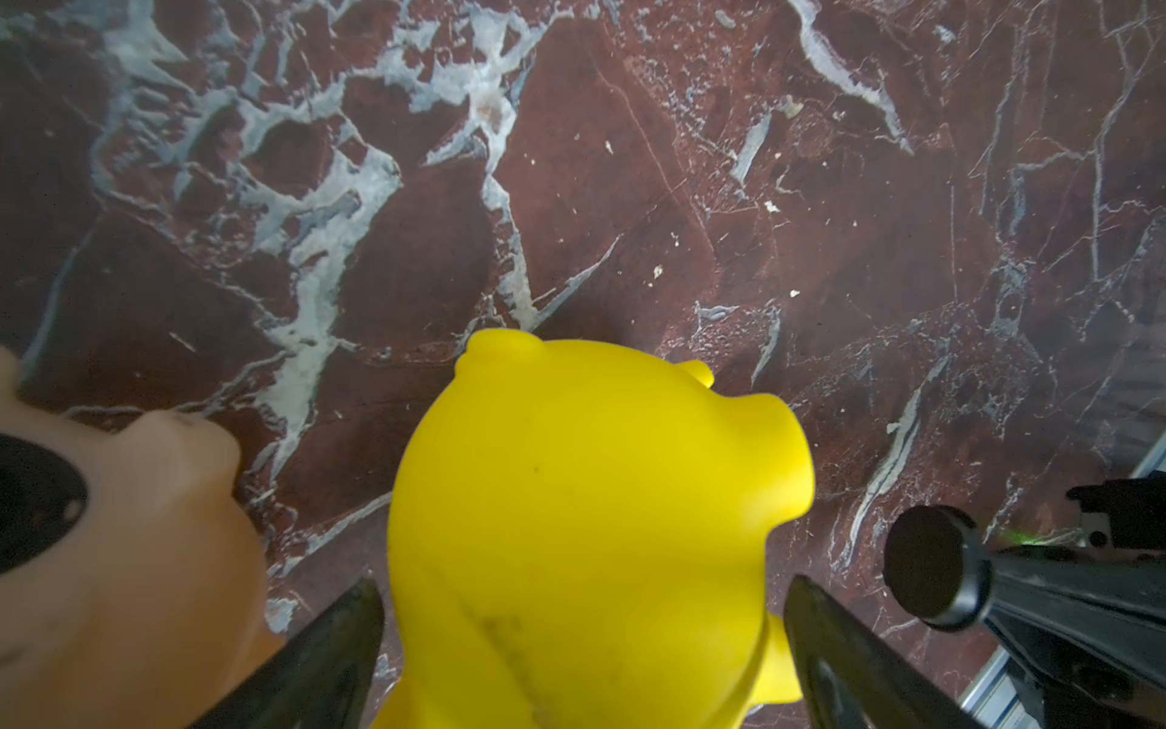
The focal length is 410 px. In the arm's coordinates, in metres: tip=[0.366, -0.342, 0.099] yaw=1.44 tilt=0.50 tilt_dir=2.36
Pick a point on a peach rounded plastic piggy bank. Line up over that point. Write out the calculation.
Peach rounded plastic piggy bank: at (135, 631)
Going straight down, the gripper lands at: (522, 478)
Error right in the picture ≈ -0.087 m
Error up in the picture ≈ 0.003 m
Picture right, in the arm's axes = (cos(yaw), sin(yaw)) = (cos(1.44), sin(1.44)) = (0.130, 0.991)
Picture up, in the arm's axes = (-sin(yaw), cos(yaw)) = (-0.991, 0.130)
Move = error right * picture right + error up * picture up = -0.087 * (0.130, 0.991) + 0.003 * (-0.991, 0.130) = (-0.014, -0.086) m
Goal = tip + move = (0.366, -0.342) + (-0.014, -0.086) = (0.352, -0.428) m
Distance to move = sqrt((-0.014)^2 + (-0.086)^2) = 0.087 m
Lined up before moving (within 0.02 m)? 0.087 >= 0.02, so no
